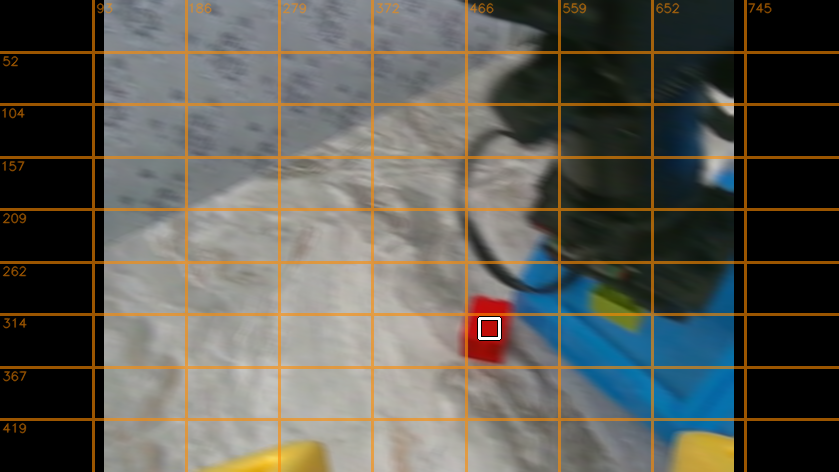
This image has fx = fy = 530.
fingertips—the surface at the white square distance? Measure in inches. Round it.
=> 12 in.
